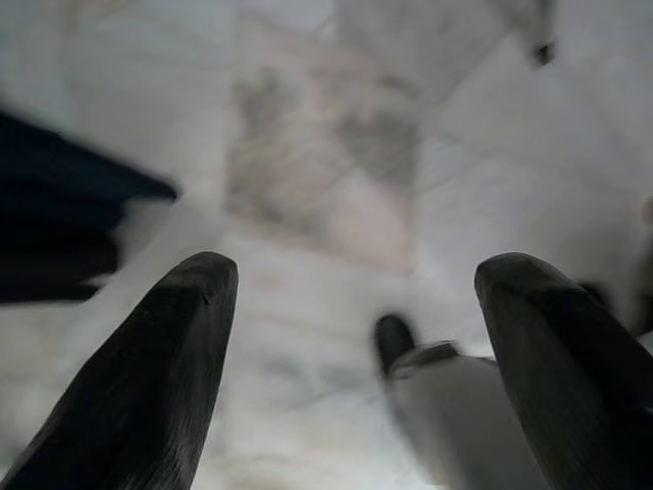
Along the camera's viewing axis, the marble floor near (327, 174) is 66 cm out.
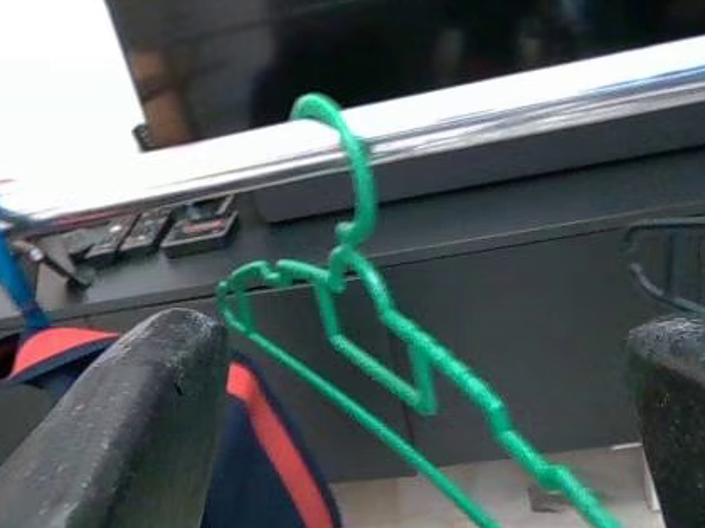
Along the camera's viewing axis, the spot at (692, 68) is 23 cm out.
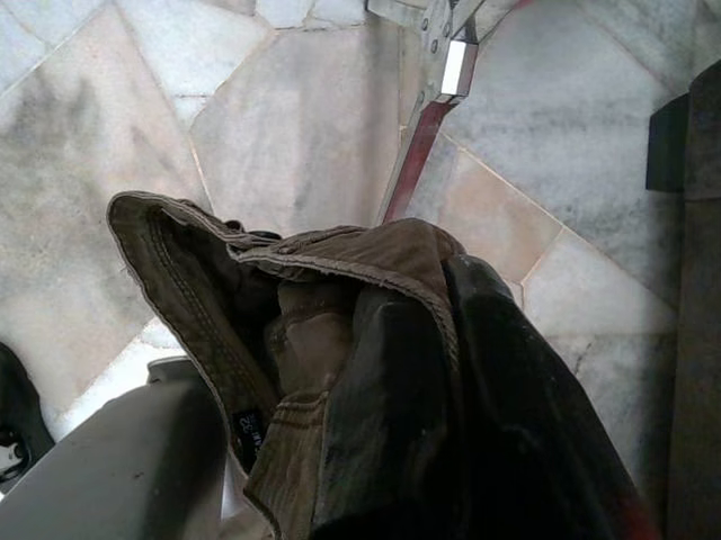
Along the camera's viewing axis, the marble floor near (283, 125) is 60 cm out.
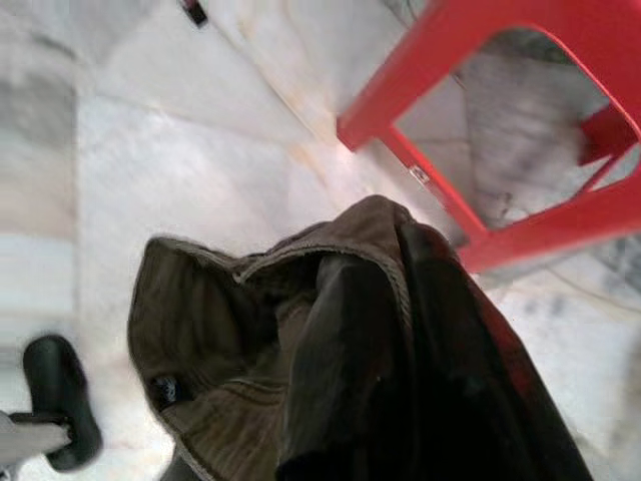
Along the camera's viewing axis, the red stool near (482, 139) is 69 cm out.
